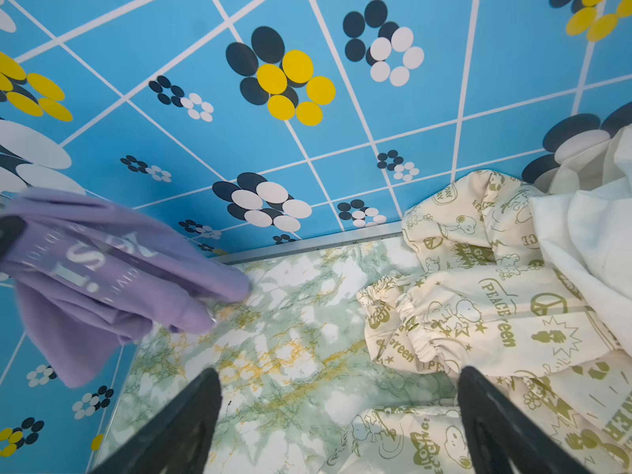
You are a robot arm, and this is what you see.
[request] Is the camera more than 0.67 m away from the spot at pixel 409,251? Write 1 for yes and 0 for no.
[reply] 0
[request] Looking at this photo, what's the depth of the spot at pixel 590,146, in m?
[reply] Around 0.307 m
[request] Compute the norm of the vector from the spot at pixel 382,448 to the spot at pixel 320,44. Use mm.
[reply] Around 406 mm
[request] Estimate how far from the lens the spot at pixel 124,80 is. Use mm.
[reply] Around 313 mm
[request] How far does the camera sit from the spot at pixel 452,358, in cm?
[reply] Around 28.1 cm
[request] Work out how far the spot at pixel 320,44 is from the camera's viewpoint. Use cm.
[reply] Around 25.7 cm
